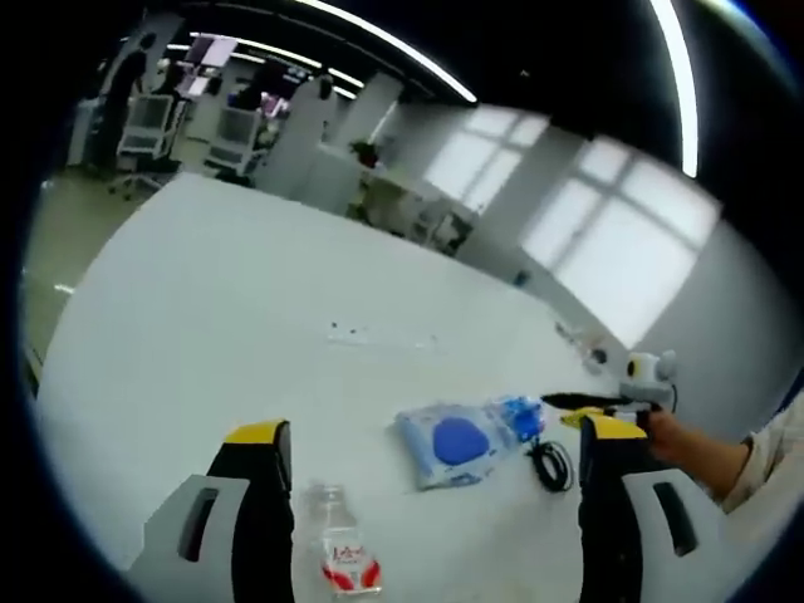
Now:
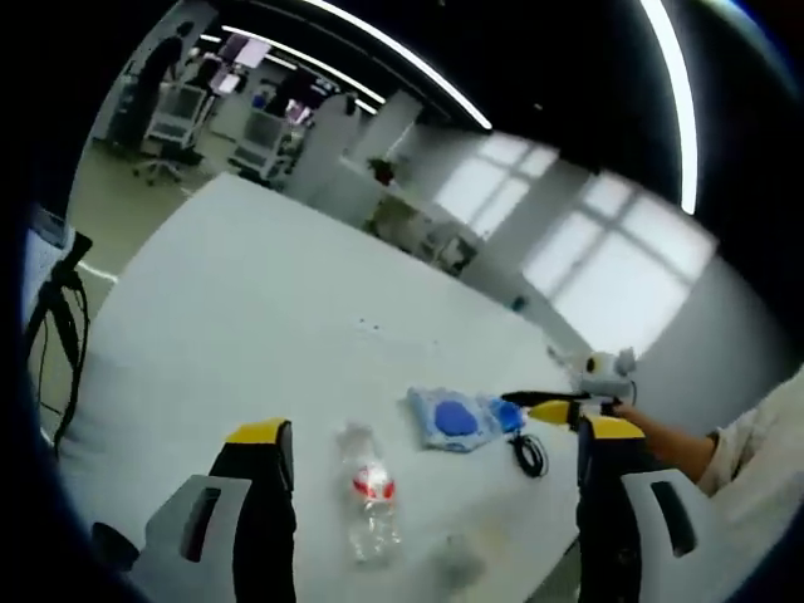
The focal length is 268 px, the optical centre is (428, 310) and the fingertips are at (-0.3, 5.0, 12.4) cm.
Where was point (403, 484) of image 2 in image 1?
[395, 539]
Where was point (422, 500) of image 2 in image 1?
[421, 558]
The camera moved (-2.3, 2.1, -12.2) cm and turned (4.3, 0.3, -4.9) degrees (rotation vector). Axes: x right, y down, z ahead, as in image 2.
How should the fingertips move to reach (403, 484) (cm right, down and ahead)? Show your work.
In image 1: (395, 539)
Lens distortion: too large to triangulate
Depth ≈ 30.1 cm
Right of the camera ≈ -3.3 cm
Down from the camera ≈ 23.2 cm
From the fingertips = (right, down, depth) − fingertips = (-3.3, 23.2, 30.1) − (-0.3, 5.0, 12.4) = (-3.0, 18.2, 17.7) cm
Between the fingers? no
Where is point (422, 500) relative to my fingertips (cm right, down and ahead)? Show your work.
In image 1: (421, 558)
Lens distortion: too large to triangulate
Depth ≈ 29.4 cm
Right of the camera ≈ -0.8 cm
Down from the camera ≈ 25.7 cm
From the fingertips = (right, down, depth) − fingertips = (-0.8, 25.7, 29.4) − (-0.3, 5.0, 12.4) = (-0.5, 20.7, 17.0) cm
Between the fingers? no
